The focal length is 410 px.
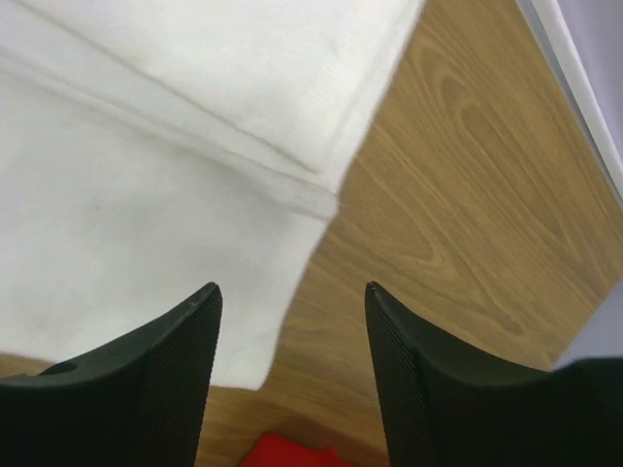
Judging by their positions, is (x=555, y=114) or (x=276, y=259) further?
(x=555, y=114)

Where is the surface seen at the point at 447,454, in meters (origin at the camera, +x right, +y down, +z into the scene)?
(0.022, 0.036, 0.065)

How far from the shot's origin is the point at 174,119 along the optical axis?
167 mm

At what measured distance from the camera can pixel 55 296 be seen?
0.552 ft

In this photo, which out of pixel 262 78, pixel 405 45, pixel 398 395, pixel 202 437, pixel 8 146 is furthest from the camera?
pixel 202 437

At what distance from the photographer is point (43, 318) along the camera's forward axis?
0.555 feet

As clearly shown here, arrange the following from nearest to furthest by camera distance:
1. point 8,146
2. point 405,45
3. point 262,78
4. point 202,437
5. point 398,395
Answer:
point 398,395
point 8,146
point 262,78
point 405,45
point 202,437

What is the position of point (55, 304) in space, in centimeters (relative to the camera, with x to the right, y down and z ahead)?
(-10.9, 3.0, 16.9)

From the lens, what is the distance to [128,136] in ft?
0.531

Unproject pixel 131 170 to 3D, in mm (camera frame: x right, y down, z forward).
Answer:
(-74, -26, 166)

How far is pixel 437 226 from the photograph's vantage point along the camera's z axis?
249mm

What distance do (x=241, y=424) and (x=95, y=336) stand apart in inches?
4.00

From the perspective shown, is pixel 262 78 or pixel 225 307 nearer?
pixel 262 78

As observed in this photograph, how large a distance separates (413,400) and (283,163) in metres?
0.133

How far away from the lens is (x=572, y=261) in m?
0.324

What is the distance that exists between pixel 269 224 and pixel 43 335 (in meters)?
0.111

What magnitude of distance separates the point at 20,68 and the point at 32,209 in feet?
0.169

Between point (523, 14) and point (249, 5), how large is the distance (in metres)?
0.159

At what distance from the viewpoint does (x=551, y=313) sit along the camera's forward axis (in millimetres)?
335

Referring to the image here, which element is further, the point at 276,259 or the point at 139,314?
the point at 276,259

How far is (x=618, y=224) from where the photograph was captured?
335 mm

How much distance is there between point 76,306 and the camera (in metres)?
0.173

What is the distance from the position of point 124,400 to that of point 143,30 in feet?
0.451
